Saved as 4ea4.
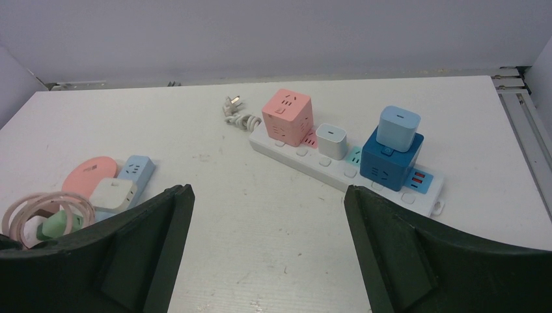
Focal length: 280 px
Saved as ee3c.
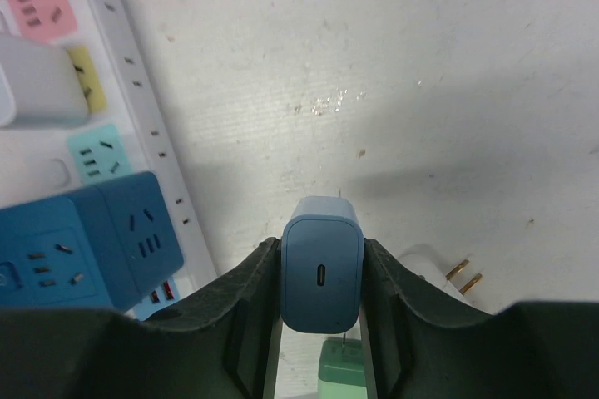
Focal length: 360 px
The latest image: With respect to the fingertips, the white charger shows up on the left side of the frame.
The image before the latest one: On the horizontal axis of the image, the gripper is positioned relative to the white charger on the right.
